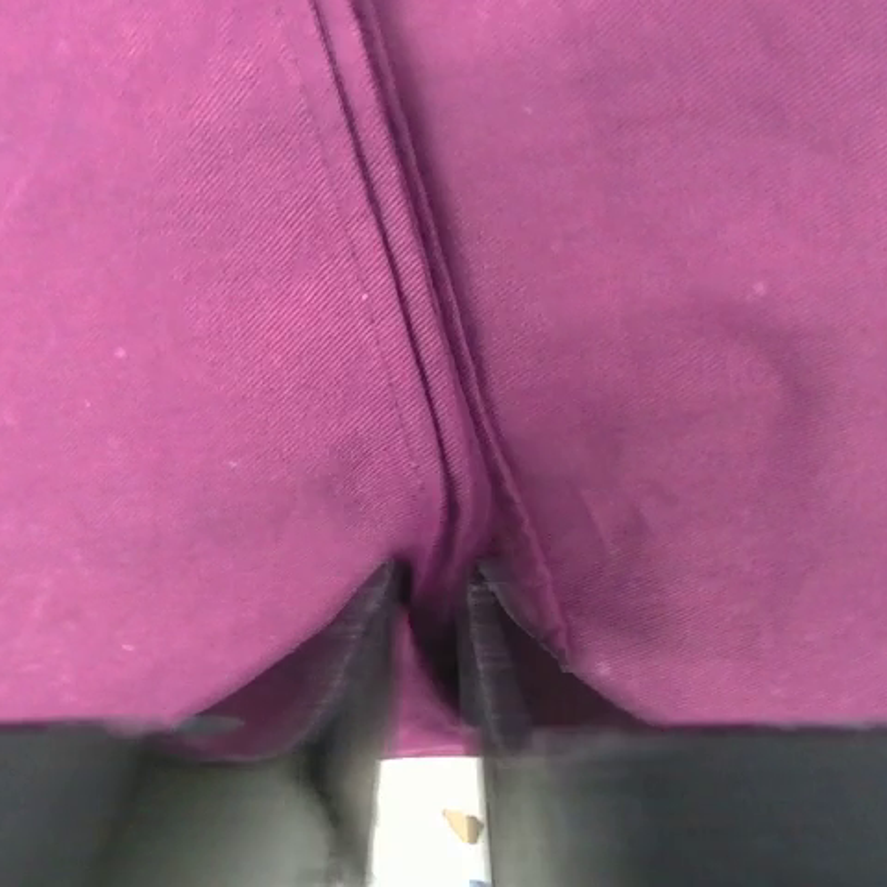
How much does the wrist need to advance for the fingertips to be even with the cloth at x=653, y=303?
0.6 in
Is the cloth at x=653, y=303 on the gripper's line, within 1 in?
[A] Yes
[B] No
B
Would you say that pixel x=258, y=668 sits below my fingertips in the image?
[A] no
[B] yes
B
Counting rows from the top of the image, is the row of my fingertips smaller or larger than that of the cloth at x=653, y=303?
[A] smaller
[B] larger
B
